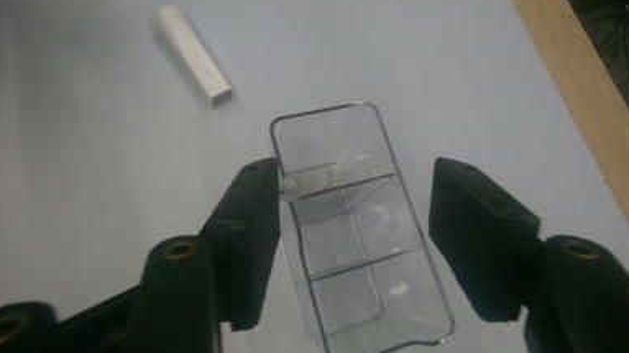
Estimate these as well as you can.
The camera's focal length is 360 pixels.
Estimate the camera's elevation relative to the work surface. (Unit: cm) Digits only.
27.1
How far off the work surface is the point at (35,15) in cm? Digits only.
0.0
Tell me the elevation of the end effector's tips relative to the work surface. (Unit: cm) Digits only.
16.5
